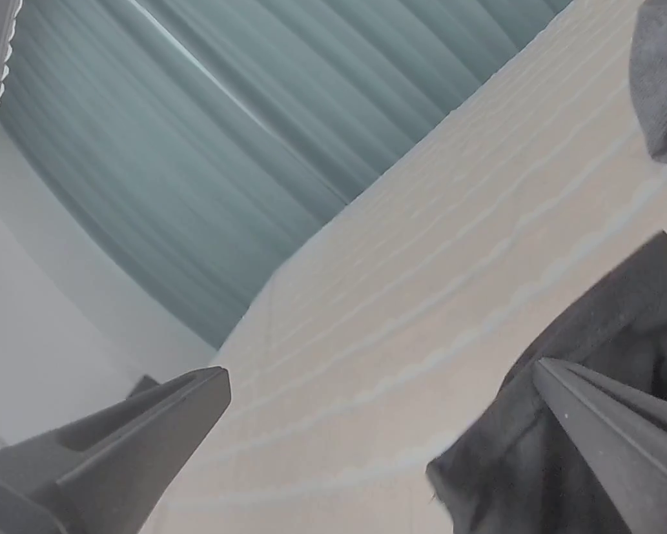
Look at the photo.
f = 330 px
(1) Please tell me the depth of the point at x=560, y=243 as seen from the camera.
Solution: about 9 in
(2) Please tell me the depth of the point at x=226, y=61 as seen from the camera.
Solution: about 50 in
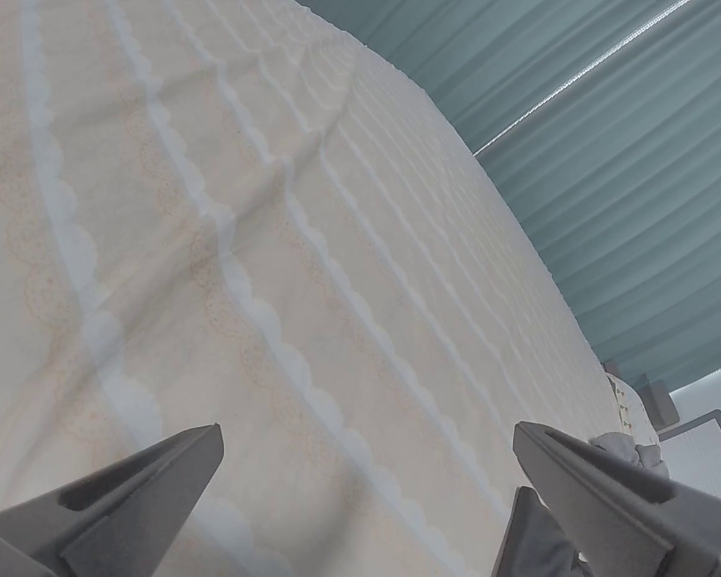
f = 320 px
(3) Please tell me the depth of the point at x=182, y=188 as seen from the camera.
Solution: about 6 in
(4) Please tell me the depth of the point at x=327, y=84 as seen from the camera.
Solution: about 16 in
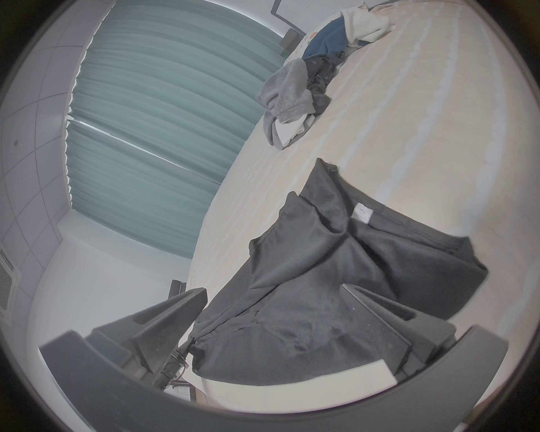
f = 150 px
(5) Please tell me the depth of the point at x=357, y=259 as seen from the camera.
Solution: about 4 in
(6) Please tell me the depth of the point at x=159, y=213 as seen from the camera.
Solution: about 68 in
